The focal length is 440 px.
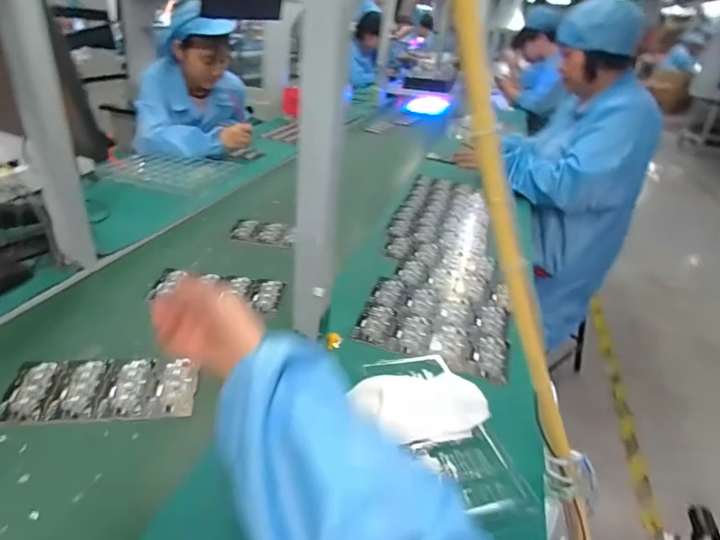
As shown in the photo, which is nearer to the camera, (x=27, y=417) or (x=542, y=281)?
(x=27, y=417)

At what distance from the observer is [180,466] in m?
0.45

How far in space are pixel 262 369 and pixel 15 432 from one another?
356 mm

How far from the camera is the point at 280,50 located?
2.06m

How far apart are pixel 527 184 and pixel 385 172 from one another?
3.000 ft

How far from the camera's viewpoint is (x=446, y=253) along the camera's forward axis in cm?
94.6

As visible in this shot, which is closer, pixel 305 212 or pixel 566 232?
pixel 566 232

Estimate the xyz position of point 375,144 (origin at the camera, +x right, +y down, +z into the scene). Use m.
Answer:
(0.068, -0.600, 2.126)

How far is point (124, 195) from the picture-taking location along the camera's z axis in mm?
1072

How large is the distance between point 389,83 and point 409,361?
239.6 cm

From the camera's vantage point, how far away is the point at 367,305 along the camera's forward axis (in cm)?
73.0

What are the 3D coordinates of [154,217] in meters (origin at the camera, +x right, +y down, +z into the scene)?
(-0.496, -0.127, 1.026)

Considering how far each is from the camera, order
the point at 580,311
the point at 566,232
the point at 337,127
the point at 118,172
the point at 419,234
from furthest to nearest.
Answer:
the point at 337,127, the point at 580,311, the point at 566,232, the point at 118,172, the point at 419,234

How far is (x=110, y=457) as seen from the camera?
45.2cm

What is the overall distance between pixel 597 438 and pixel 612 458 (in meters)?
0.07

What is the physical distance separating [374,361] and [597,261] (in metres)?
1.13

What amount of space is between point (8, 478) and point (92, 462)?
0.255ft

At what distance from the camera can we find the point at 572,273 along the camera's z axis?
1.47 m

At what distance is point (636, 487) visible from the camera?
1.51 metres

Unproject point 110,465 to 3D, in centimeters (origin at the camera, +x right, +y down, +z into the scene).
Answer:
(-26.4, 20.6, 44.4)

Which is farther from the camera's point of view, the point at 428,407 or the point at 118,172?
the point at 118,172

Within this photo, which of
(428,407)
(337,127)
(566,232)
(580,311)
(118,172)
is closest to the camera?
(428,407)

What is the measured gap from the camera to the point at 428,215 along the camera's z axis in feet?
3.67
